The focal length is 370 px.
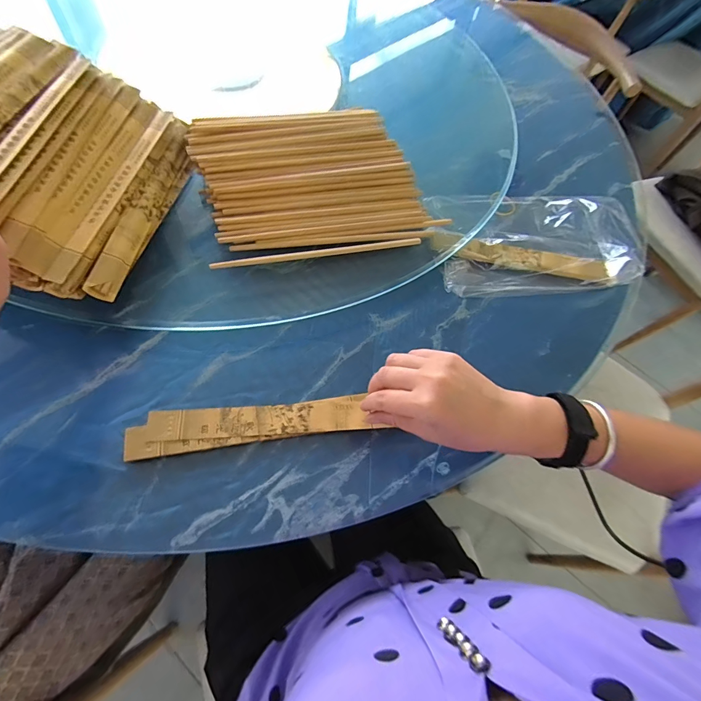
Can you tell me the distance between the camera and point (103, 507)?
33.7cm

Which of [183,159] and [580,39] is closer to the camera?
[183,159]

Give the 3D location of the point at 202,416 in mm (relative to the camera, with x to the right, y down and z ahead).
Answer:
(-148, 66, 372)

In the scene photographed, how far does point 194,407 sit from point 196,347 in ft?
0.23

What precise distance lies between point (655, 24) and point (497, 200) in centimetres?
190.5

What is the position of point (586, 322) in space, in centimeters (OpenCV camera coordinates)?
(32.4, -3.8, 51.3)

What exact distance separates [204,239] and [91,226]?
0.12 meters

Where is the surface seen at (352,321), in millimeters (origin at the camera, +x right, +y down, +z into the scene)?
(2, -35, 457)

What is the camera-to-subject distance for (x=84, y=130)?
0.40 meters

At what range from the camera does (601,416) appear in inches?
13.04

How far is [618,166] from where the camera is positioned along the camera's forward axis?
636 millimetres

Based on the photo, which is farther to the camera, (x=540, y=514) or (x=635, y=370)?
(x=635, y=370)

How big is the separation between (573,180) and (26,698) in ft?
3.39

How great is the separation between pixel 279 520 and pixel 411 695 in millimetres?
179

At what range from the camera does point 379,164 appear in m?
0.49

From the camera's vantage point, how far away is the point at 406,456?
394 millimetres

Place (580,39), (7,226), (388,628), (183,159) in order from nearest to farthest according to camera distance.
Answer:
(388,628), (7,226), (183,159), (580,39)

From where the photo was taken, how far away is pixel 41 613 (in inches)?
17.87

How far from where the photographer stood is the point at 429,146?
63.2 centimetres

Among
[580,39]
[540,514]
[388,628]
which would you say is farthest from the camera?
[580,39]

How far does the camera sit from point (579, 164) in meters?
0.64

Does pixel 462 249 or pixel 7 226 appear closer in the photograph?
pixel 7 226

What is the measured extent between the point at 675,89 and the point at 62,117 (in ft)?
7.47
